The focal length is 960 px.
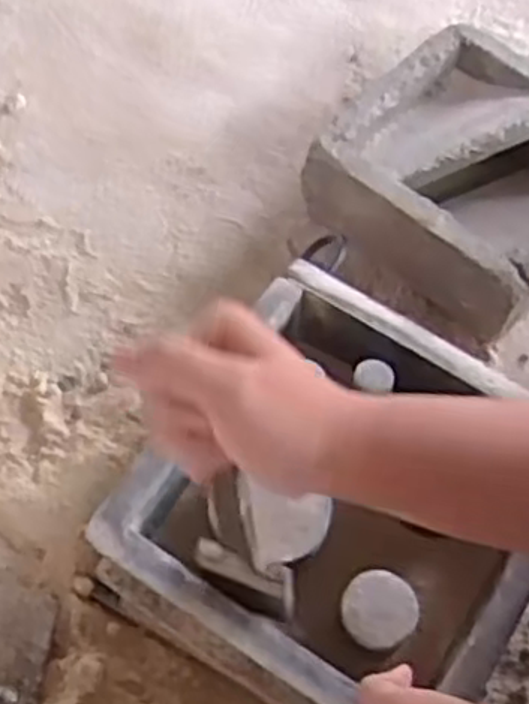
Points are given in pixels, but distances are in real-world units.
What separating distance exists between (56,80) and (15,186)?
0.374 ft

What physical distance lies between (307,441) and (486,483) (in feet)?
0.24

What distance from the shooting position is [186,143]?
0.85 m

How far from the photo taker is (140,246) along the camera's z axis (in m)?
0.81

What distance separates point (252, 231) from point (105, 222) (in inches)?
4.96

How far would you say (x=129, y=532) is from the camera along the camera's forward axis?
0.58m

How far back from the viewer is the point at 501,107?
0.77 metres

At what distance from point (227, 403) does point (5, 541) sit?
0.38m

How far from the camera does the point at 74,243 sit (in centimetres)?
81.0

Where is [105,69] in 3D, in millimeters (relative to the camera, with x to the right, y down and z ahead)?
(-146, -260, 877)

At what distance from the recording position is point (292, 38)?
2.966 feet

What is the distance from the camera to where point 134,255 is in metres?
0.81

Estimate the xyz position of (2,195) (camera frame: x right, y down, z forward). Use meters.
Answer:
(-0.227, -0.136, 0.829)

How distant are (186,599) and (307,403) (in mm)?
235

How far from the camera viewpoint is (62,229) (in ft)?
2.67

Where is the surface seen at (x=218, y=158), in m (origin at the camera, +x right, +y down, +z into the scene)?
(-0.041, -0.171, 0.842)

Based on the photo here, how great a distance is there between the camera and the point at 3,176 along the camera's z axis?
836 mm
